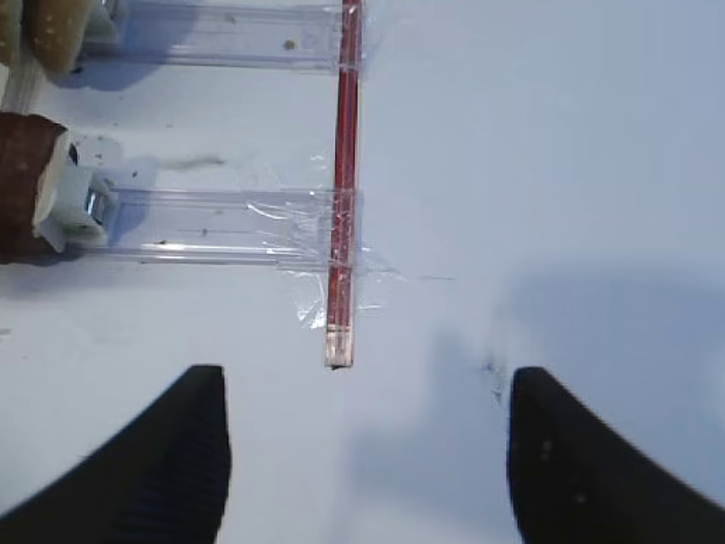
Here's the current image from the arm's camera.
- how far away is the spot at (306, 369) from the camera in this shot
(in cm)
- approx. 30.8 cm
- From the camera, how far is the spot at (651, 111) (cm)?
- approx. 35.2 cm
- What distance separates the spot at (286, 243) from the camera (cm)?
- approx. 32.6 cm
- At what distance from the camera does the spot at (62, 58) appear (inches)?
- approx. 11.8 in
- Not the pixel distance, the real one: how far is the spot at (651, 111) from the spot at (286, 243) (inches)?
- approx. 7.9 in
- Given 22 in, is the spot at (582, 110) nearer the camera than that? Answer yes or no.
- yes
